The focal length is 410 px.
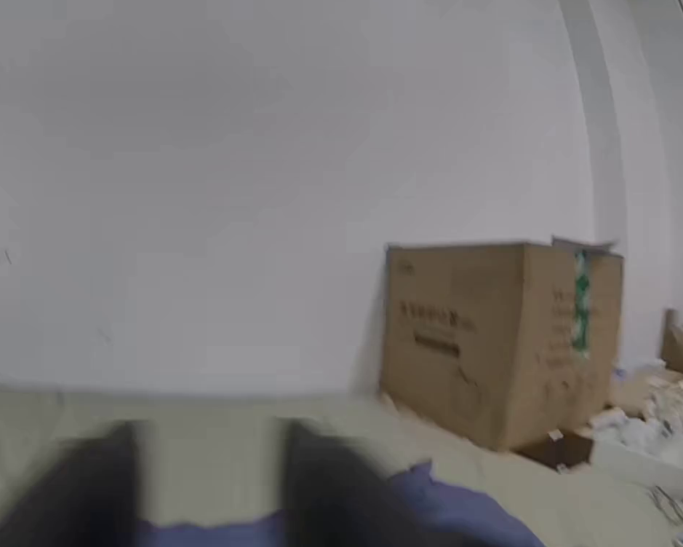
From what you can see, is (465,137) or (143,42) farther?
(465,137)

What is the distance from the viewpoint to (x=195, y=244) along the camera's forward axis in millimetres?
1181

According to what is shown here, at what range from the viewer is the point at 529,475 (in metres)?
0.813

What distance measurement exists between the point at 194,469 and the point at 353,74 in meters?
1.357

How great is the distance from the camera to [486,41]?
177.4cm

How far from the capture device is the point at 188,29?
3.735 feet

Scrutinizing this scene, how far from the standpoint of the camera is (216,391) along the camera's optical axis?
1223 millimetres

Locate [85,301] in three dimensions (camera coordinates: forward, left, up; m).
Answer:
(1.031, 0.730, -0.091)

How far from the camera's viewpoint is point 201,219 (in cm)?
118.8

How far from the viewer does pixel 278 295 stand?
4.302ft

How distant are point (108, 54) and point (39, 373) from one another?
3.386ft

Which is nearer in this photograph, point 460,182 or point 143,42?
point 143,42

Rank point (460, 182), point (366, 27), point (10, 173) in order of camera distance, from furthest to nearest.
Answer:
point (460, 182), point (366, 27), point (10, 173)

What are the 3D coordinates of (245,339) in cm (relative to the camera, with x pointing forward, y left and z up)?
(126.3, 29.4, -21.0)

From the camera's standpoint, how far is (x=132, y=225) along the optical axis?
3.578 ft

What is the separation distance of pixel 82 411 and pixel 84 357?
0.219 metres

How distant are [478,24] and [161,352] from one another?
78.56 inches

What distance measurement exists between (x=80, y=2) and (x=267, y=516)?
151.5 centimetres

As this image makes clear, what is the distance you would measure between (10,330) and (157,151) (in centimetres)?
71.4

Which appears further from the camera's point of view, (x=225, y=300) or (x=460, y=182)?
(x=460, y=182)

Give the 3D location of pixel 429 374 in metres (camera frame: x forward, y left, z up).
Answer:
(1.238, -0.276, -0.299)

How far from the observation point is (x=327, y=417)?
113.9 centimetres

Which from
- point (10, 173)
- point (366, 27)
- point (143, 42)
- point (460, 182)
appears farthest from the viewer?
point (460, 182)
